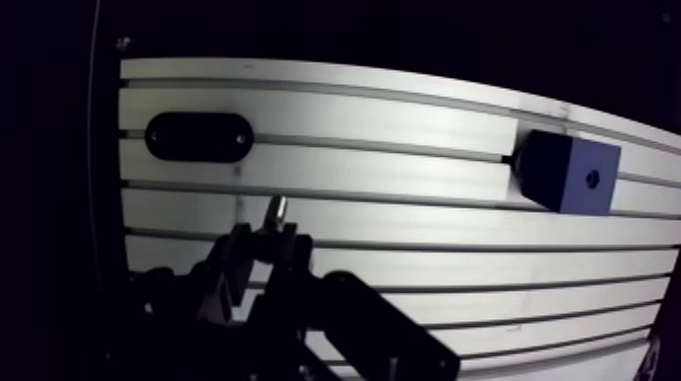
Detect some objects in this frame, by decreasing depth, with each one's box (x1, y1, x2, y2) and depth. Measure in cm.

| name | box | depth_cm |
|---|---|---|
| black oval plate | [145, 112, 253, 163] | 33.3 |
| dark blue block | [513, 131, 620, 215] | 31.9 |

